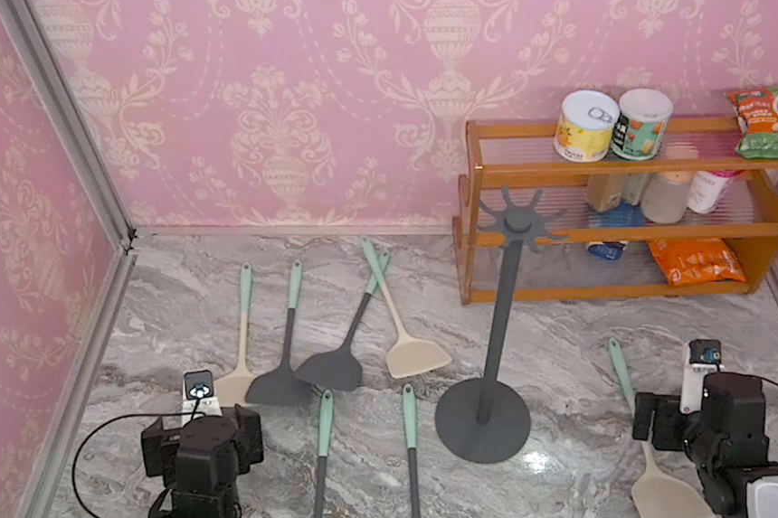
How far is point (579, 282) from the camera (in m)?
1.149
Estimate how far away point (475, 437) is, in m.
0.973
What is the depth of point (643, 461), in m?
0.945
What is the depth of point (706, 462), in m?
0.747
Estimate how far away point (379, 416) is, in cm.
99.1
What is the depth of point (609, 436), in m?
0.972
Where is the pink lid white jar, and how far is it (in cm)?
(666, 195), 100.7 cm
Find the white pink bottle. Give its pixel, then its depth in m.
(708, 184), 0.985 m
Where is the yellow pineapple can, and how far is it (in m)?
(584, 132), 0.876 m
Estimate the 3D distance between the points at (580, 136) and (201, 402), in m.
0.578
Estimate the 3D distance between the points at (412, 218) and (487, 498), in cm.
54.7
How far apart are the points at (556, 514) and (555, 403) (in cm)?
17.2
